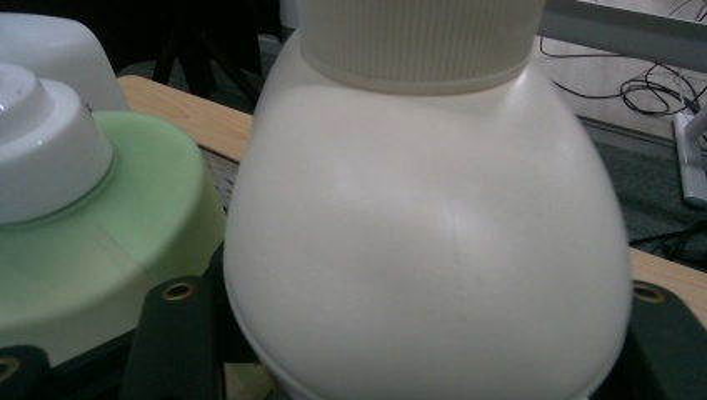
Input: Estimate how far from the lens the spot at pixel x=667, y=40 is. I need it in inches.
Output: 49.2in, roughly.
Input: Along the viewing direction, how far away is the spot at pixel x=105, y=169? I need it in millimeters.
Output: The spot at pixel x=105, y=169 sits about 100mm away.
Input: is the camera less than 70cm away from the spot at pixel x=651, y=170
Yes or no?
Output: no
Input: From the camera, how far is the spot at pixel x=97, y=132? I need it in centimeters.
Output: Roughly 9.9cm from the viewpoint.
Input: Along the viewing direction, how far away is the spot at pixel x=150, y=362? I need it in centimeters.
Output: It's about 6.0cm away.
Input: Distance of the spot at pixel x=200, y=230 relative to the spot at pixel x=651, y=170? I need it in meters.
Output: Around 1.587m, point to point.
